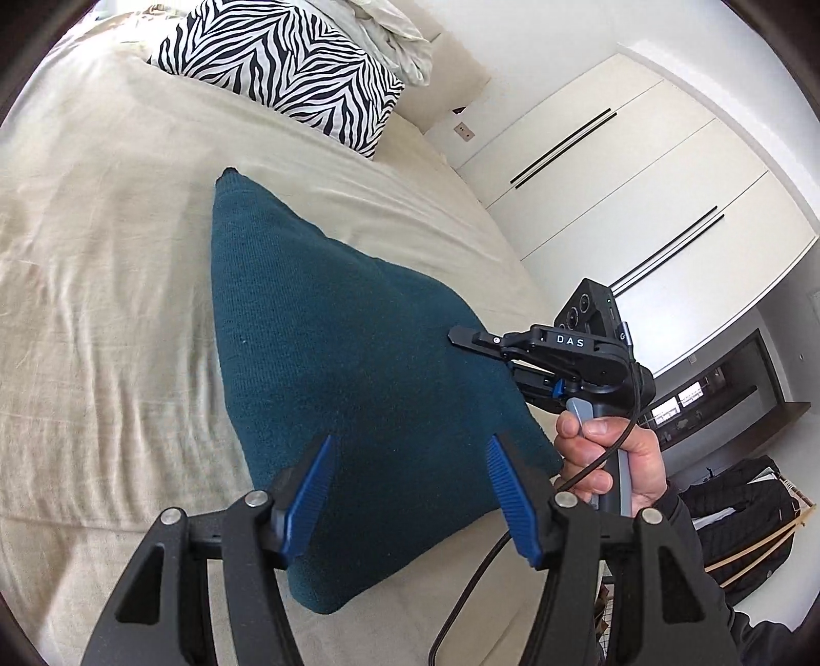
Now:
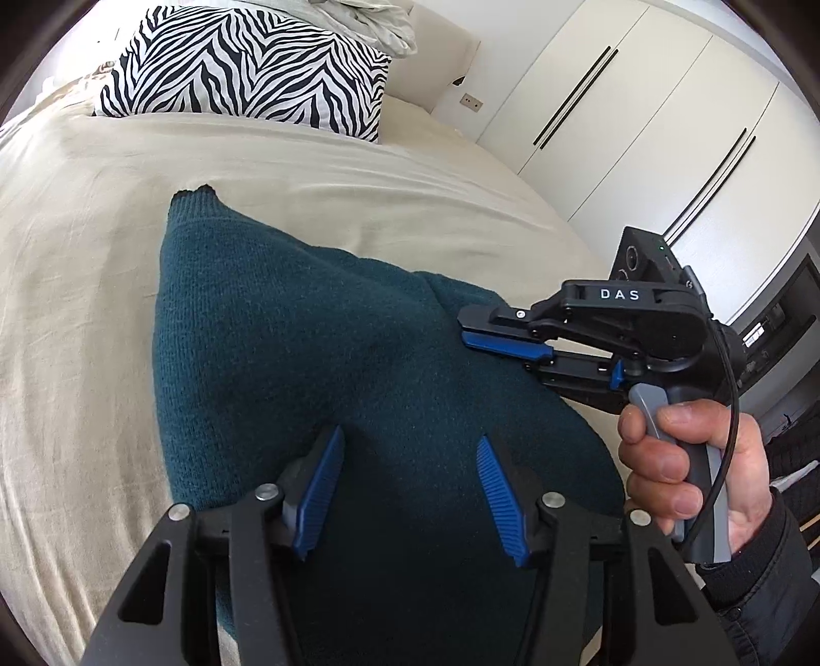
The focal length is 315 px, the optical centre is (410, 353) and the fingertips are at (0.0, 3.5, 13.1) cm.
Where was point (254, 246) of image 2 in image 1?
[286, 231]
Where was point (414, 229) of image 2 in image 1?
[388, 238]
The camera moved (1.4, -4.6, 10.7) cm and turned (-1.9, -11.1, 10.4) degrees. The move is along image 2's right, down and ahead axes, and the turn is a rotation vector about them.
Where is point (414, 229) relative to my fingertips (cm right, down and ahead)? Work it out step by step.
In image 1: (388, 238)
Lens distortion: too large to triangulate
Depth by eye ≈ 29.4 cm
Right of the camera ≈ 0.4 cm
Down from the camera ≈ -12.3 cm
From the fingertips = (right, down, depth) - fingertips = (0.4, -12.3, 29.4) - (0.0, 3.5, 13.1) = (0.4, -15.8, 16.3) cm
Between the fingers? no
